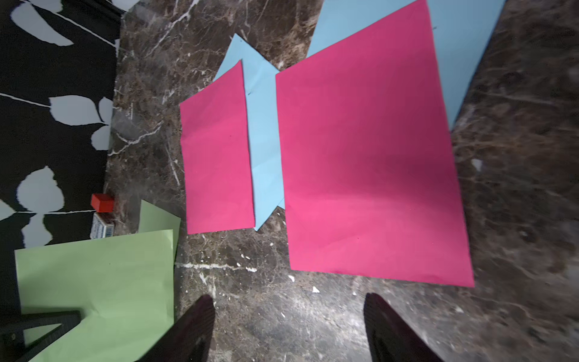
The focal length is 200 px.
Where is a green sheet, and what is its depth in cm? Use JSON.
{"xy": [109, 277], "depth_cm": 26.1}
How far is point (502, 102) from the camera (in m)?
0.136
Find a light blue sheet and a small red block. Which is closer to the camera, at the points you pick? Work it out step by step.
Light blue sheet: pixel (260, 72), depth ~ 25.8 cm
Small red block: pixel (101, 201), depth ~ 48.0 cm
Depths: 25.8 < 48.0
Closer: light blue sheet
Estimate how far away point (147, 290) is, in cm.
29.4
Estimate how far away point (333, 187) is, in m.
0.196
